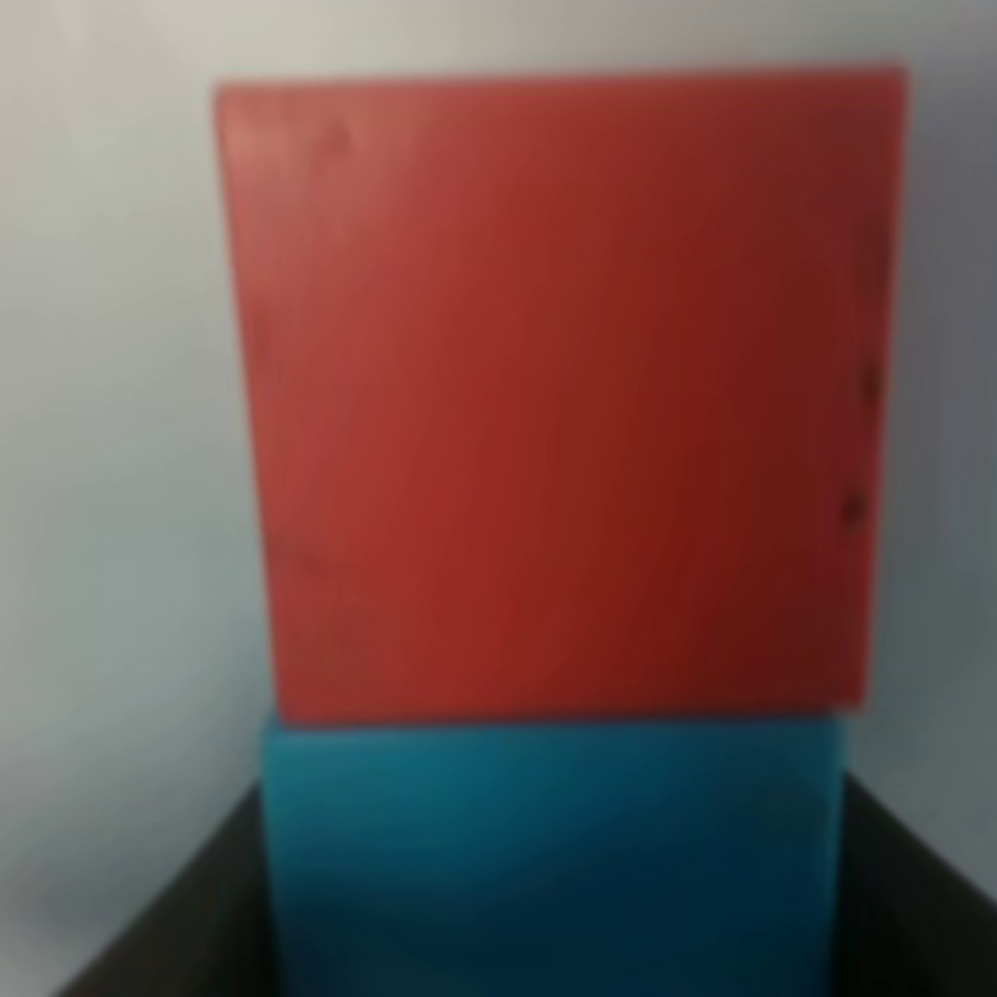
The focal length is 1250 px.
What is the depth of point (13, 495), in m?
0.139
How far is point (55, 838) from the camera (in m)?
0.105
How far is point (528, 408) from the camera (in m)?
0.091
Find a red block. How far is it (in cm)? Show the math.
Position in the image: (566, 320)
Edge pixels: (561, 79), (577, 717)
Apparent size = sqrt((577 - 561)^2 + (717 - 79)^2) = 638 px
Actual size: about 4.7 cm
Depth = focal length * actual size / apparent size = 1250 * 4.7 / 638 = 9.2 cm
